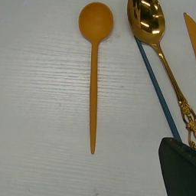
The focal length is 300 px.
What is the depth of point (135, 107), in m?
0.342
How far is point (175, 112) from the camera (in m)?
0.338
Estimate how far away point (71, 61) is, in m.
0.358
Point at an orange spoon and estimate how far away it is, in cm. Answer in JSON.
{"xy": [94, 66], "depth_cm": 35.2}
